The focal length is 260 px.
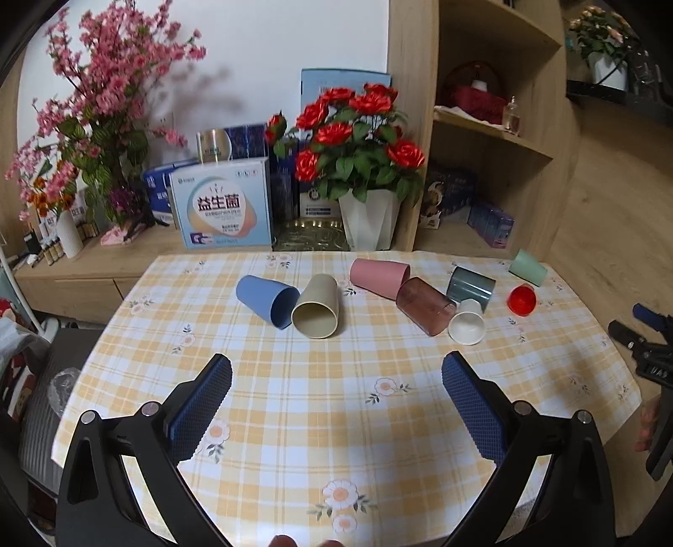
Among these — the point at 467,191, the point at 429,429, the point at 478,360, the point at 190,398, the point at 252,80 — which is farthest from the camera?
the point at 467,191

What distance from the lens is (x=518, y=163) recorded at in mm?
637

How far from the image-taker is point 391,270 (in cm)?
47.3

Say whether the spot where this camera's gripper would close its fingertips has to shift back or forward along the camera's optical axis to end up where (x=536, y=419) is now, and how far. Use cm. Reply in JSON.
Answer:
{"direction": "back", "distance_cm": 7.5}

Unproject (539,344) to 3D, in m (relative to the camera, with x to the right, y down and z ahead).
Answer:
(0.417, 0.133, 0.393)

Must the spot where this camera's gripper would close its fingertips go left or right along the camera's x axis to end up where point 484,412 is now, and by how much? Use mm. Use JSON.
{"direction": "right", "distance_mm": 52}

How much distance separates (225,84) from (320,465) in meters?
1.052

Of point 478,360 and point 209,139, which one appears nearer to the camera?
point 478,360

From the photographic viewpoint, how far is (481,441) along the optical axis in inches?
2.63

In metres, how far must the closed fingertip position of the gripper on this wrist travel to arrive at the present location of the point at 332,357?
0.271

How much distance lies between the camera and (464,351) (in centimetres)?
39.8

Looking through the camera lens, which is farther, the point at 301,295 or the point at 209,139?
the point at 209,139

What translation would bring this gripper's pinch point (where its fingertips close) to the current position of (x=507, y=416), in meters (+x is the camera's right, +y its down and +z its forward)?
(0.056, 0.010, -0.069)

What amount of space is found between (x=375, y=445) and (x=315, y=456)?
2.99 inches

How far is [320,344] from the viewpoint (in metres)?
0.408

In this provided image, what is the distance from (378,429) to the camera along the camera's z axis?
0.957ft

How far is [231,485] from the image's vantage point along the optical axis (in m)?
0.215

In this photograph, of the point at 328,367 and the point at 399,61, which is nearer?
the point at 328,367

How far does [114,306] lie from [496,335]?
1.123m

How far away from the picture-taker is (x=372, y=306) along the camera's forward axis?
1.593 feet

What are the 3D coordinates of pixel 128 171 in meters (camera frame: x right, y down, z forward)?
(-0.825, -0.435, 0.725)

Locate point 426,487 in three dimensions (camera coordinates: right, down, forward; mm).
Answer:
(110, 248, 221)

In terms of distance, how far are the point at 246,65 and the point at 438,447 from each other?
3.616 feet

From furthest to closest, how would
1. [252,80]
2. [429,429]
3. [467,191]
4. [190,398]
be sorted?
[467,191], [252,80], [429,429], [190,398]

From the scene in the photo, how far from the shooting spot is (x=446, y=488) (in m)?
0.215

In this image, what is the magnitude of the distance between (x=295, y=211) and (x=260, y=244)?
0.199 m

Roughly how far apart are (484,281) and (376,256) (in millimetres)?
267
